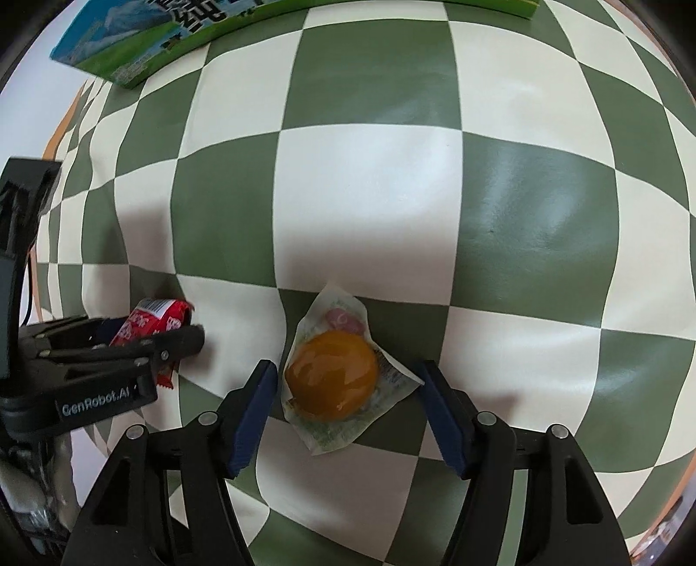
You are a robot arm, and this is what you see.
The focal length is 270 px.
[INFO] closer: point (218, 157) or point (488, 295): point (488, 295)
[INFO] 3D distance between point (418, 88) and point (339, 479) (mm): 202
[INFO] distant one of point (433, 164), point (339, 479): point (339, 479)
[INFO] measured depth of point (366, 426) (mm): 117
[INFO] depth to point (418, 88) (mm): 89
